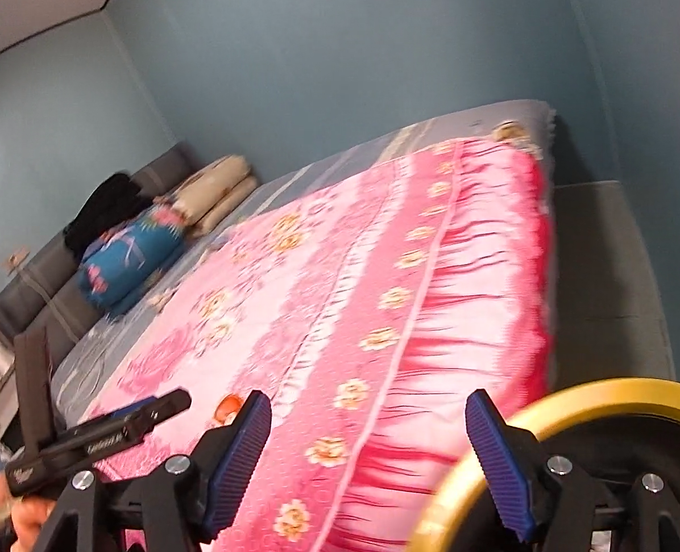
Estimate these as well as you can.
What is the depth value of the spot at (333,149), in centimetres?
193.4 cm

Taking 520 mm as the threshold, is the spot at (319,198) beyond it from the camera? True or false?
true

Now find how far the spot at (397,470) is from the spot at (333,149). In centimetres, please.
188.1 cm

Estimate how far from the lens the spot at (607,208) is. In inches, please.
44.3 in

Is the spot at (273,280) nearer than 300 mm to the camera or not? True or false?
false

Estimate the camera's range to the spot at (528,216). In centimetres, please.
52.1 cm

